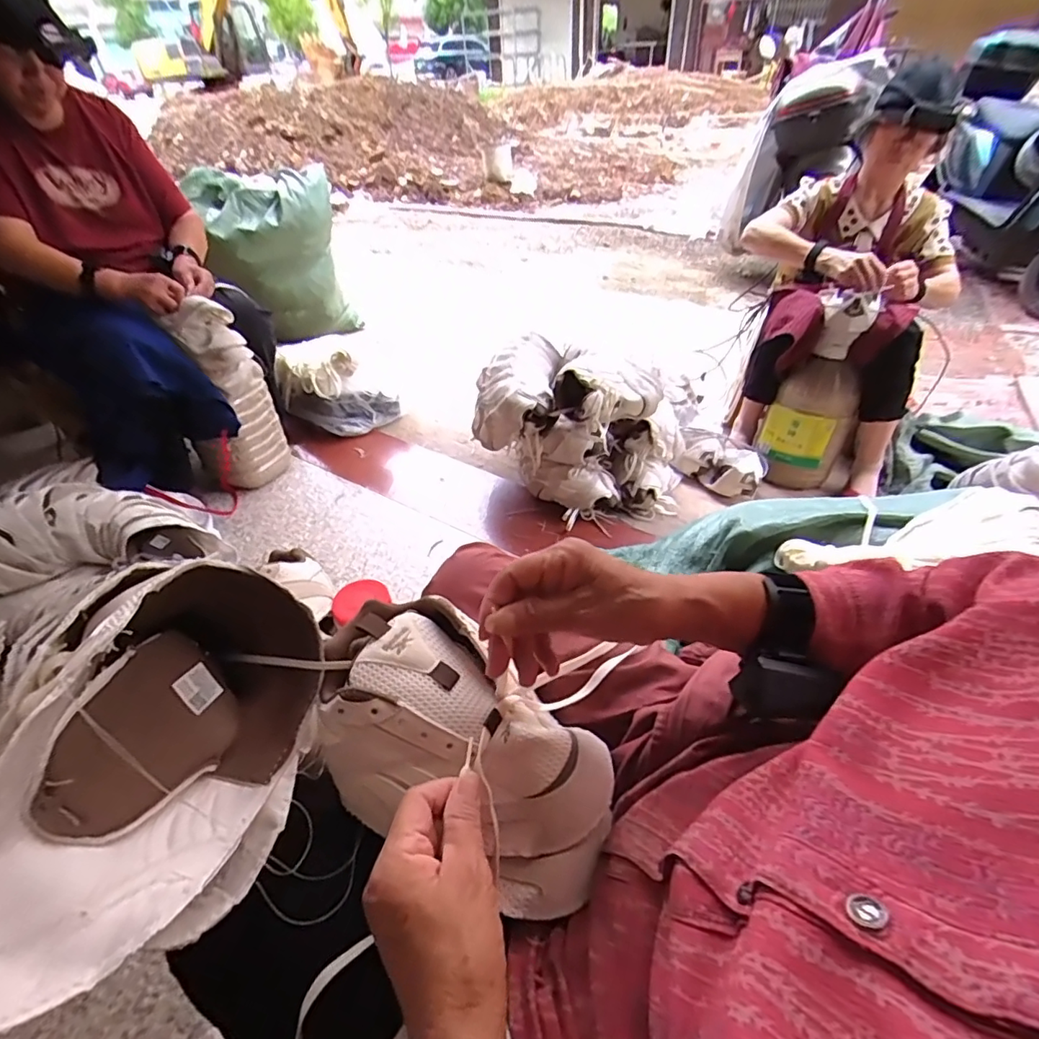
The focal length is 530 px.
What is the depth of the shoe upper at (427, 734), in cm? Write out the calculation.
Edges: (326, 649), (588, 892)
Physical span ≈ 24.8 cm
Apparent span = sqrt((588 - 326)^2 + (892 - 649)^2) = 357 px
Distance = focal length * physical span / apparent span = 530 * 24.8 / 357 = 36.8 cm
